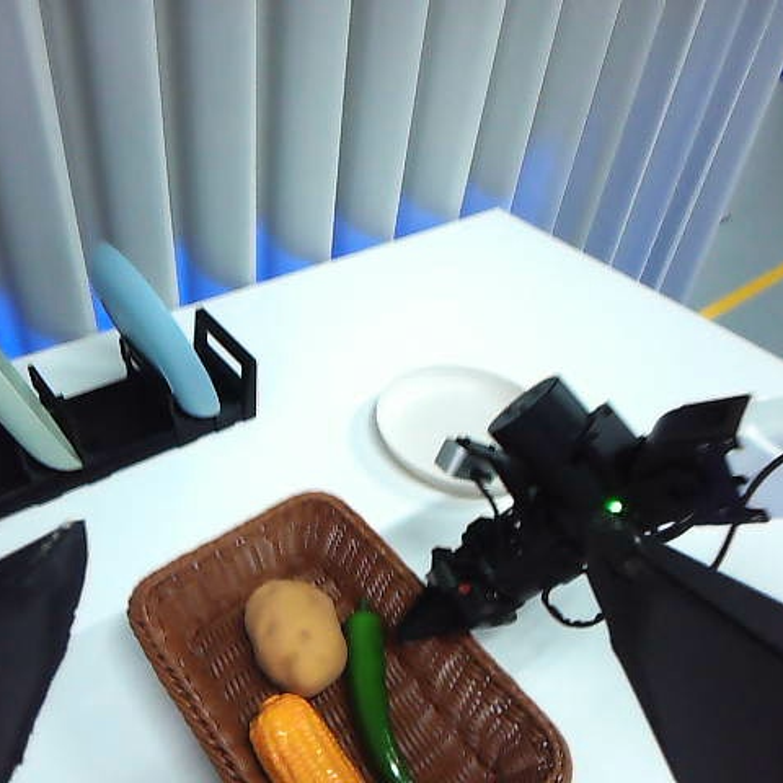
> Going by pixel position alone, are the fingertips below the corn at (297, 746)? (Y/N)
N
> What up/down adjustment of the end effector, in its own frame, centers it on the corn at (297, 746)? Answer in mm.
down: 316 millimetres
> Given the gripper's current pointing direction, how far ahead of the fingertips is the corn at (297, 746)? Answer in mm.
260 millimetres
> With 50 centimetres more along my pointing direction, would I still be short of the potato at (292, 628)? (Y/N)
N
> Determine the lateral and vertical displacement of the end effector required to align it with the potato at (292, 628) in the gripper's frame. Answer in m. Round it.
left: 0.03 metres / down: 0.28 metres
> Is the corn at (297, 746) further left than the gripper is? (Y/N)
Y
